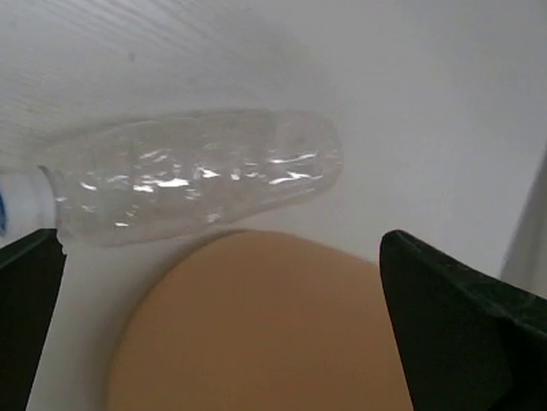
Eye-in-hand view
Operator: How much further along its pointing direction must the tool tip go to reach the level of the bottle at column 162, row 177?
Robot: 12.8 centimetres
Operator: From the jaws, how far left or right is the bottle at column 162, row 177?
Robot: Left: 4.2 centimetres
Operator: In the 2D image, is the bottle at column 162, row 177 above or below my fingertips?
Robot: Above
